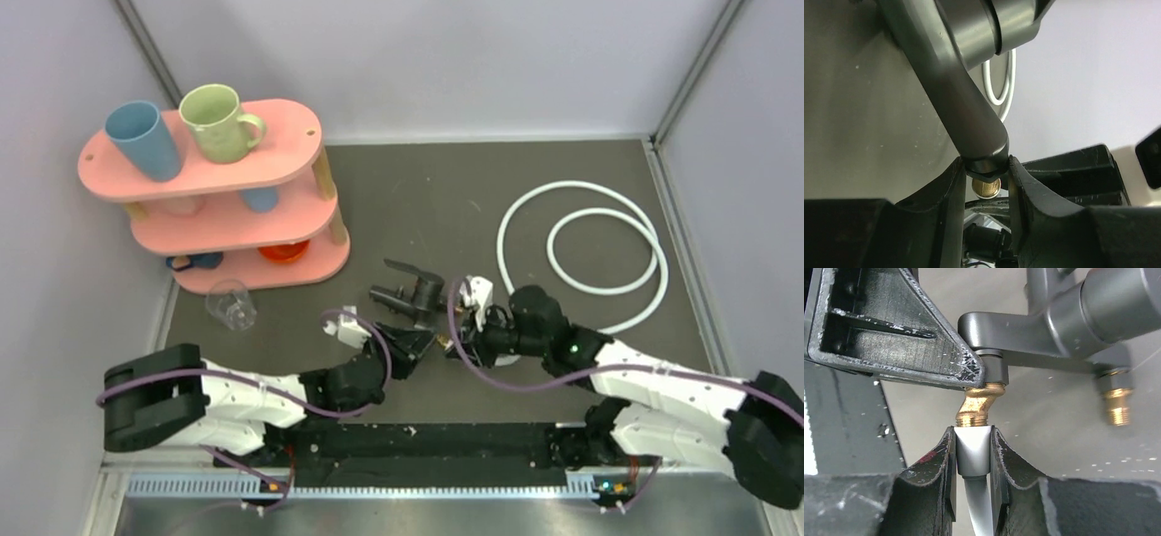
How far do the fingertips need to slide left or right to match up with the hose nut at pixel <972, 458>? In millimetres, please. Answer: 2 to the left
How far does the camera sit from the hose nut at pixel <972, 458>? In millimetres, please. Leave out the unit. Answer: 123
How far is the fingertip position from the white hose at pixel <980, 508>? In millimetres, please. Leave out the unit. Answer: 46
